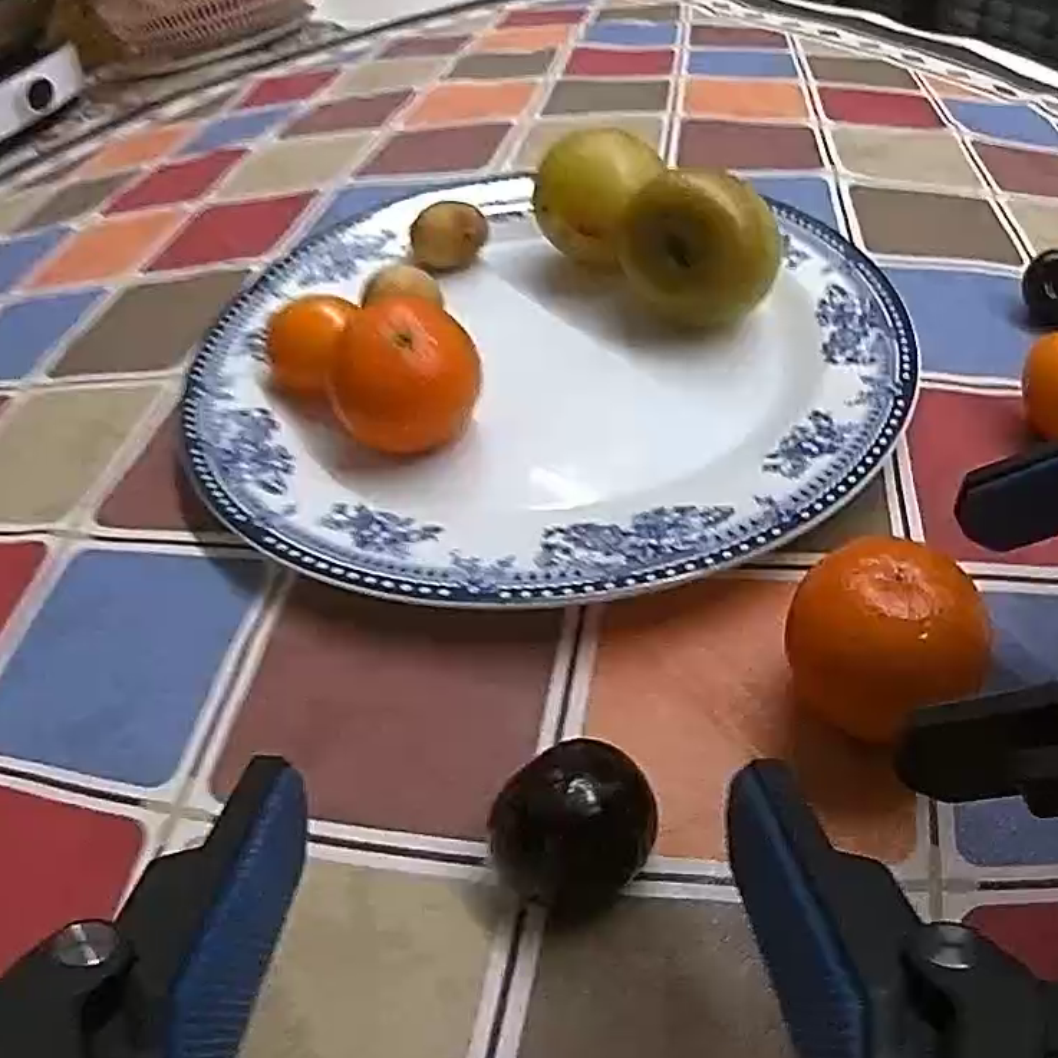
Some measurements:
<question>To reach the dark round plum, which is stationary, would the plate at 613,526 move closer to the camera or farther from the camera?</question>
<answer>Closer.</answer>
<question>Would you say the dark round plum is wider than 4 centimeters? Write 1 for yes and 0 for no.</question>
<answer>0</answer>
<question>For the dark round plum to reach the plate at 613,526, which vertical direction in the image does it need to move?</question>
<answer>Up.</answer>
